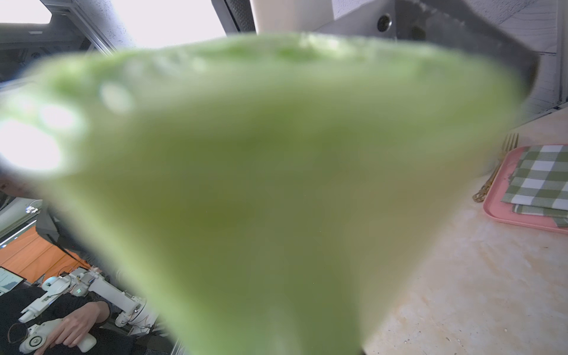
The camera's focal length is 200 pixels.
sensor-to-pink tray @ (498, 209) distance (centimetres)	41.1
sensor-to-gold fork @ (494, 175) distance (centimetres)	46.0
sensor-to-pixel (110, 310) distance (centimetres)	76.1
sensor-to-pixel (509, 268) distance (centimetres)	34.7
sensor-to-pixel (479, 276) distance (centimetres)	36.3
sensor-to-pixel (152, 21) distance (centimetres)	56.6
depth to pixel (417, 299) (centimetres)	39.3
